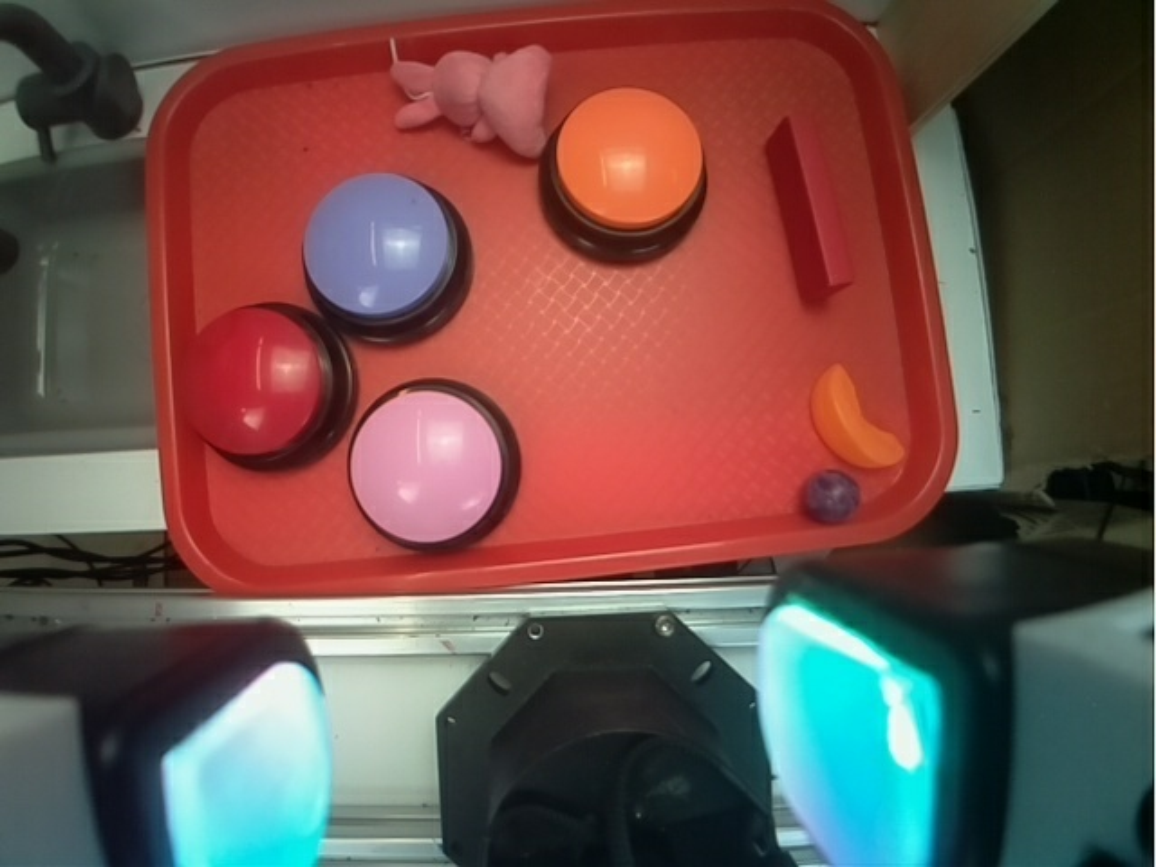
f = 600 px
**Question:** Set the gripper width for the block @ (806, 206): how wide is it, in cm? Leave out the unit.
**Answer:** 2.8

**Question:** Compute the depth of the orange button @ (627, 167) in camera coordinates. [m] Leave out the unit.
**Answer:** 0.282

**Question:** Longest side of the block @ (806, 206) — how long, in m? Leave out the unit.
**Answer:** 0.092

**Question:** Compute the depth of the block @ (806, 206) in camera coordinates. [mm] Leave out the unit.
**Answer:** 294

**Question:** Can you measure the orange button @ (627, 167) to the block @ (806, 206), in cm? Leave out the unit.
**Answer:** 9.4

